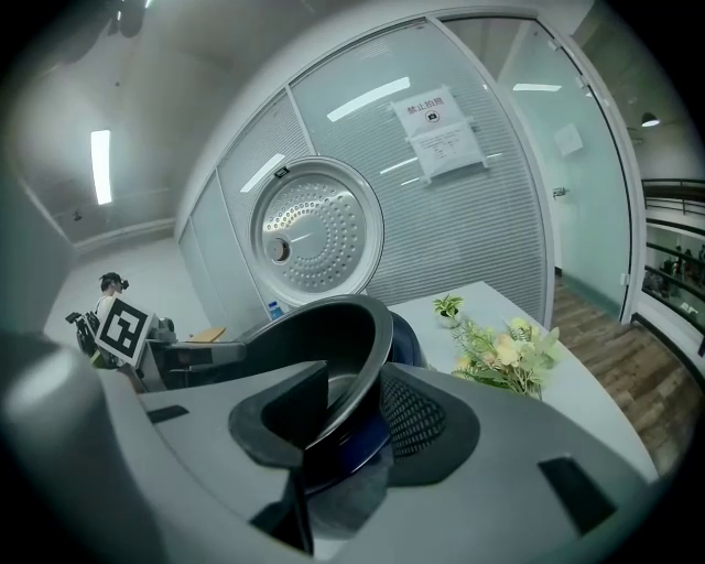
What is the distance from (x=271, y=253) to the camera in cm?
30.1

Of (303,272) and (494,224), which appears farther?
(494,224)

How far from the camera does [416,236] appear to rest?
2.771 feet

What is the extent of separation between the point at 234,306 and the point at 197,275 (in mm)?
1139

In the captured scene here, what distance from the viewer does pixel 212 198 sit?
1.44 meters

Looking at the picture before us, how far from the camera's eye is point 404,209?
2.698 feet

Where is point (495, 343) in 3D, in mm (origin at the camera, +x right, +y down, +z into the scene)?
(251, 108, 227)

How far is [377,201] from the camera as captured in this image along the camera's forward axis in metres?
0.23

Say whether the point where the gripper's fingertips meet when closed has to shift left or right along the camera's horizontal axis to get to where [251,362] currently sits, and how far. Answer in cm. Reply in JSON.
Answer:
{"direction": "left", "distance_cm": 12.3}

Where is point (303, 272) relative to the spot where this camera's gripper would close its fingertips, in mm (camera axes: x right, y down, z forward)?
(-81, -69, 195)

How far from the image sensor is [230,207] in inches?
52.80

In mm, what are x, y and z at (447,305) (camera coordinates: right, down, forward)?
(262, 66, 411)

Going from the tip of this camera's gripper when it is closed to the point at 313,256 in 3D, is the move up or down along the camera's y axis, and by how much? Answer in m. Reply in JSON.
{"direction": "up", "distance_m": 0.098}

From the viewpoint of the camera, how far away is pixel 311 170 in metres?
0.24

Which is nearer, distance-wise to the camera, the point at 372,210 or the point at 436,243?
the point at 372,210

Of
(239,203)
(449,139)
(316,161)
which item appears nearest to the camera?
(316,161)

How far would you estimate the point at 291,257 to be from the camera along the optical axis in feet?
0.99

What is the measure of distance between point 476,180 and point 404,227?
448 mm

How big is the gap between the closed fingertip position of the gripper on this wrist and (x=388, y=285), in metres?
0.92

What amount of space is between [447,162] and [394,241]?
1.633 feet

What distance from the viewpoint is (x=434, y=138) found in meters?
0.62

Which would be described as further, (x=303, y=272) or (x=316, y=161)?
(x=303, y=272)

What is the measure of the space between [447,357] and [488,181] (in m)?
0.86

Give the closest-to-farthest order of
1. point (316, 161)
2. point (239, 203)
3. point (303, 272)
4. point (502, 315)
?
point (316, 161), point (303, 272), point (502, 315), point (239, 203)

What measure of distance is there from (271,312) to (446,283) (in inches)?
36.64

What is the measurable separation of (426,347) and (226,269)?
2126mm

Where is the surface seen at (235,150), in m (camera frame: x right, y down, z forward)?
(-1.072, -1.215, 1.115)
